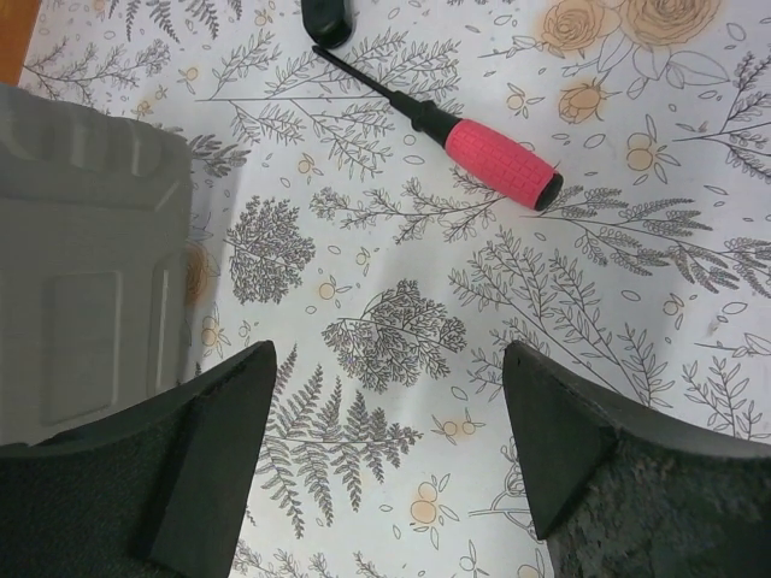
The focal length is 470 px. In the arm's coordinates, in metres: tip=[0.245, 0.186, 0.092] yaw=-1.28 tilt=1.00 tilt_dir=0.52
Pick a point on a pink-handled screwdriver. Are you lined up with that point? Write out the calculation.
Pink-handled screwdriver: at (499, 161)
Where the gripper would land, going straight down: (448, 347)
Gap right in the picture ≈ 0.029 m
Gap up in the picture ≈ 0.082 m
Picture right, in the arm's axes = (cos(yaw), sin(yaw)) = (cos(-1.28), sin(-1.28)) = (0.287, -0.958)
Picture up, in the arm's axes = (-sin(yaw), cos(yaw)) = (0.958, 0.287)
Move = gap right × picture right + gap up × picture up = 0.029 × (0.287, -0.958) + 0.082 × (0.958, 0.287) = (0.087, -0.004) m
New position = tip + move = (0.245, 0.186) + (0.087, -0.004) = (0.332, 0.182) m
Distance to move = √(0.087² + (-0.004)²) = 0.087 m
Lined up (within 0.02 m)? 0.087 ≥ 0.02, so no
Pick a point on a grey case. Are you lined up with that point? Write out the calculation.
Grey case: at (94, 186)
Where the gripper would land, going straight down: (448, 347)
Gap right in the picture ≈ -0.133 m
Gap up in the picture ≈ 0.069 m
Picture right, in the arm's axes = (cos(yaw), sin(yaw)) = (cos(-1.28), sin(-1.28)) = (0.287, -0.958)
Picture up, in the arm's axes = (-sin(yaw), cos(yaw)) = (0.958, 0.287)
Move = gap right × picture right + gap up × picture up = -0.133 × (0.287, -0.958) + 0.069 × (0.958, 0.287) = (0.028, 0.147) m
New position = tip + move = (0.245, 0.186) + (0.028, 0.147) = (0.273, 0.333) m
Distance to move = √(0.028² + 0.147²) = 0.150 m
Lined up (within 0.02 m)? 0.150 ≥ 0.02, so no
